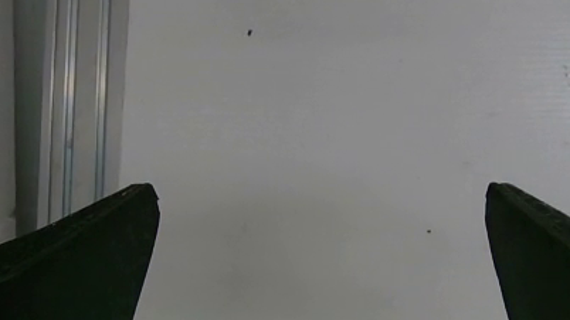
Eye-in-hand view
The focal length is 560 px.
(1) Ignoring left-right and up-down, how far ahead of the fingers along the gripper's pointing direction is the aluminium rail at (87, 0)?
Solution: ~27.3 centimetres
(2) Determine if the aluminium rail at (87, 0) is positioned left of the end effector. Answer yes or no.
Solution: yes
